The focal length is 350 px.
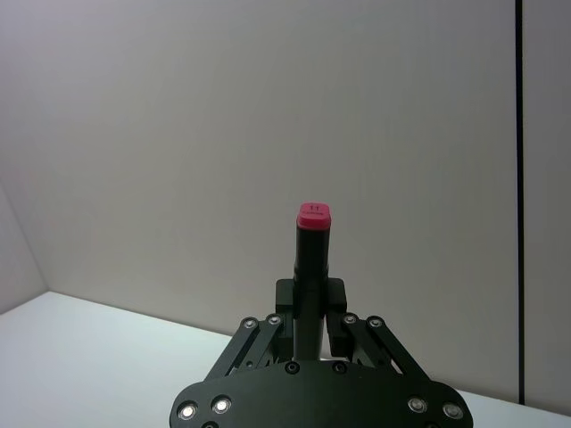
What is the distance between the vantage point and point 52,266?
2.614ft

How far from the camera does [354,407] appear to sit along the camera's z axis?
0.103 m

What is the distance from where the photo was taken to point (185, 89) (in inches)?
16.62

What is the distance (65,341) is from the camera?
2.012ft

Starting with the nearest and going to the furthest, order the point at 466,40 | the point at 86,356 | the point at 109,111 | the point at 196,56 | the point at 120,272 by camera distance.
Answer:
the point at 466,40
the point at 196,56
the point at 109,111
the point at 86,356
the point at 120,272

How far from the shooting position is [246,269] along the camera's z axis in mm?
479

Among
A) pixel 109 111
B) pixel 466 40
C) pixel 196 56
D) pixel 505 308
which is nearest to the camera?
pixel 466 40

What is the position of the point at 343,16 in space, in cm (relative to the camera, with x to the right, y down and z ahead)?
(4.9, -17.3, 30.4)

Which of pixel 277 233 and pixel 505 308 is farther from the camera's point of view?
pixel 277 233

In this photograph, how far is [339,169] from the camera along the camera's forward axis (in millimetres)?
359

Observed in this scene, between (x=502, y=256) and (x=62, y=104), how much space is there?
64.4cm

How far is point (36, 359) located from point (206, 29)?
58.8 centimetres

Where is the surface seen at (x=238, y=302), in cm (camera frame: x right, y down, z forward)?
(-7.1, 13.0, 51.3)

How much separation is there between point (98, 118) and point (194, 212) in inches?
8.32

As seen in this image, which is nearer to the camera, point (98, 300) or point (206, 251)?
point (206, 251)

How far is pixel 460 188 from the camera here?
307 millimetres

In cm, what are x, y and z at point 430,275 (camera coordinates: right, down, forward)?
(14.4, 6.2, 35.1)

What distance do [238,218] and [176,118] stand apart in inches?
5.95

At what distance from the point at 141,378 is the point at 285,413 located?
0.464 meters

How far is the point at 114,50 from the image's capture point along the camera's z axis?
1.501ft

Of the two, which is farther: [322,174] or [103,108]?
[103,108]

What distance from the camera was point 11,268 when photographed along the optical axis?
789 millimetres
